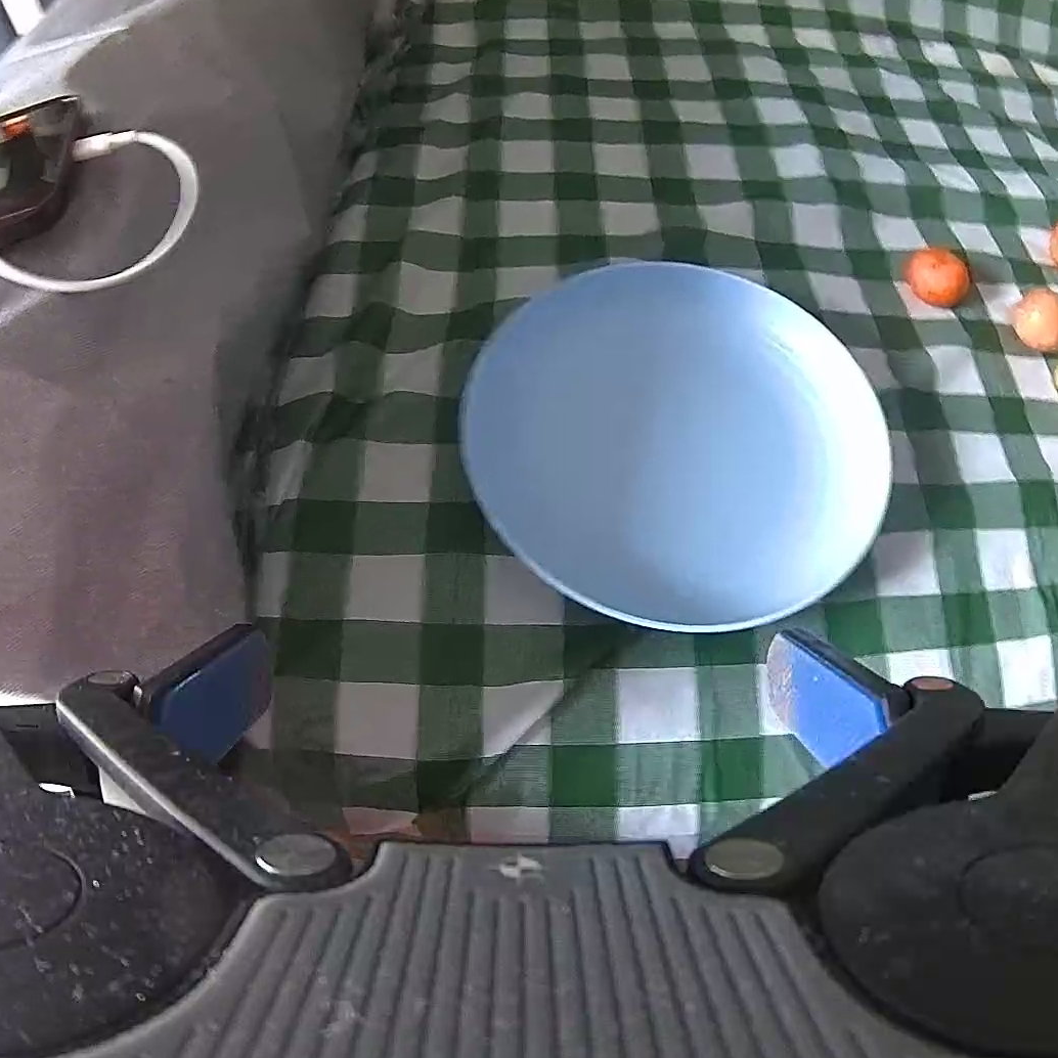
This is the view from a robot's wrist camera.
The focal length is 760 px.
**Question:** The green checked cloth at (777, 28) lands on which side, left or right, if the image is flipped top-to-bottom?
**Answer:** right

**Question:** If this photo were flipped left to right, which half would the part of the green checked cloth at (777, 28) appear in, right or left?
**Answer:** left

